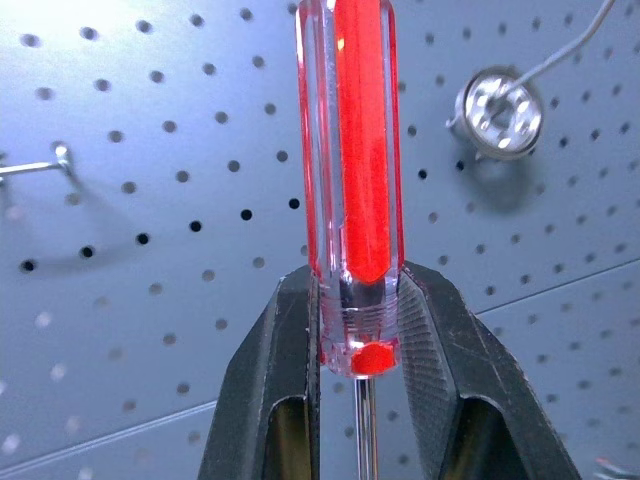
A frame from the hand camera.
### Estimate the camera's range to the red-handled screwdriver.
about 89 mm

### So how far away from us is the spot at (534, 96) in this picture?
about 225 mm

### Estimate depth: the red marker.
I can't tell, because I don't see any red marker.

